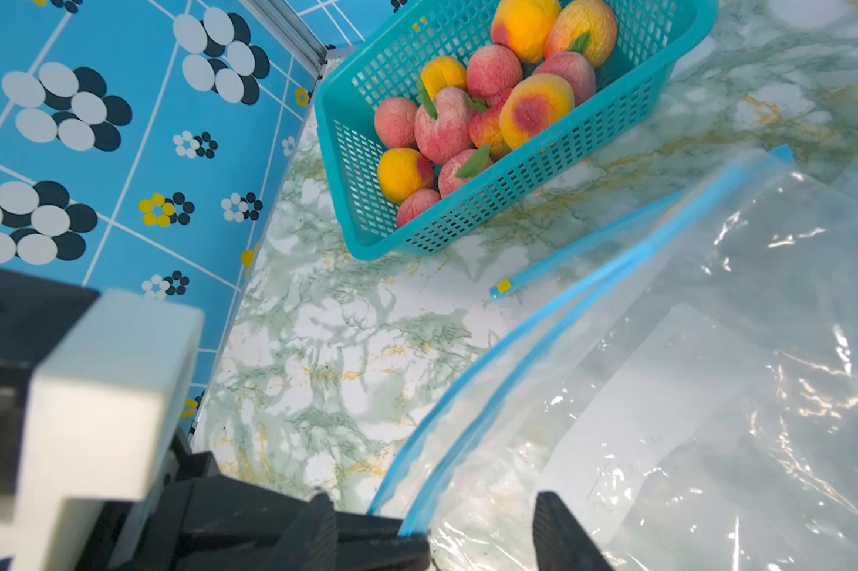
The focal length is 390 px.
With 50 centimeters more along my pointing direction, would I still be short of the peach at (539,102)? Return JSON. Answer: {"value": false}
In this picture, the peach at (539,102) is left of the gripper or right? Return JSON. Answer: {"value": "right"}
